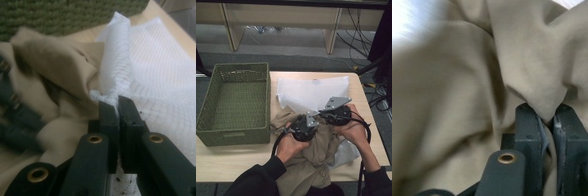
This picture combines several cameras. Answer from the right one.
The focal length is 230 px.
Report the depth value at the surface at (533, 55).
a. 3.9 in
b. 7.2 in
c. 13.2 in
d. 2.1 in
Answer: a.
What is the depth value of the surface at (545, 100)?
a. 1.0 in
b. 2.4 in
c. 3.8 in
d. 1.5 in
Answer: c.
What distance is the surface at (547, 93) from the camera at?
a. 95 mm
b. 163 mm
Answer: a.
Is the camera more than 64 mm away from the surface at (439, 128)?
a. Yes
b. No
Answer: a.
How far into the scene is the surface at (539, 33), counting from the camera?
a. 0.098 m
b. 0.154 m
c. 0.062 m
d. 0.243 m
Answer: a.
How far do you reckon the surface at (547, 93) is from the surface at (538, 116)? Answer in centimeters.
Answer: 1.1 cm
